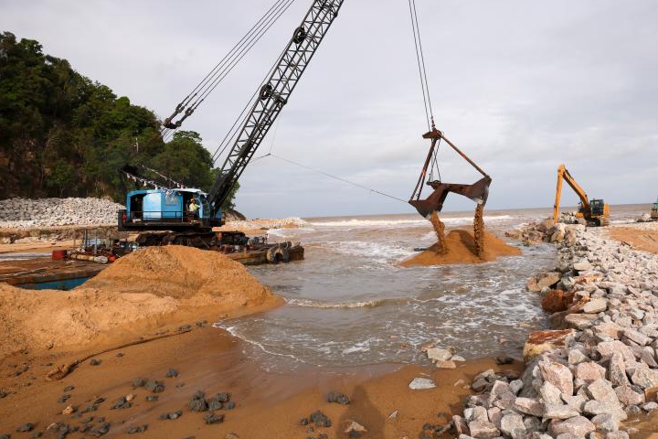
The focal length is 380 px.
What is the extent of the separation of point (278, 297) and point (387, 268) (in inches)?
284

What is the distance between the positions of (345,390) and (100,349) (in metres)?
5.14

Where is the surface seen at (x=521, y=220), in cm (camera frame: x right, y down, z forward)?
(3190, 7, 6147)

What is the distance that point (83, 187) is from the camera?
164 ft

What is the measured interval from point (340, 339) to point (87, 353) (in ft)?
16.2

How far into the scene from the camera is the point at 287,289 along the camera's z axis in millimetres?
13955

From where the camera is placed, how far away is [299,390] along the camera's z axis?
5961 millimetres

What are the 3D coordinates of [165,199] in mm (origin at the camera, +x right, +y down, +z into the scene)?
(-7901, -1034, 18816)

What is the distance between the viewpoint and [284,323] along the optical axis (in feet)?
31.5

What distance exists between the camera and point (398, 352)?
7.36 meters

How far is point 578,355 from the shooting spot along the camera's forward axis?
4.74 metres

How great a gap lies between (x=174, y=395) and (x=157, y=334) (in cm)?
309

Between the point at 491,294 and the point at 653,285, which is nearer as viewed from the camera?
the point at 653,285

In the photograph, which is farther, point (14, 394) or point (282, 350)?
point (282, 350)

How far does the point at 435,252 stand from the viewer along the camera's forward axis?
18.8 m

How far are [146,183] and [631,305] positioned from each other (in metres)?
23.5

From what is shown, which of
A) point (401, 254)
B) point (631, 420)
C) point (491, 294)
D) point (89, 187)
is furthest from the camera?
point (89, 187)

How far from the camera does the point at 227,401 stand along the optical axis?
5.59m

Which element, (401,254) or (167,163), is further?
(167,163)

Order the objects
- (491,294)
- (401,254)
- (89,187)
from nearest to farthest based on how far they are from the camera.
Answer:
1. (491,294)
2. (401,254)
3. (89,187)

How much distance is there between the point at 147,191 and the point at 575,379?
18859 mm

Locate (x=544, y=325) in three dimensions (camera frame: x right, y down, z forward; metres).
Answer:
(4.87, 2.35, 8.57)

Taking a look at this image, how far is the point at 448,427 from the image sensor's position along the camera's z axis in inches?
174
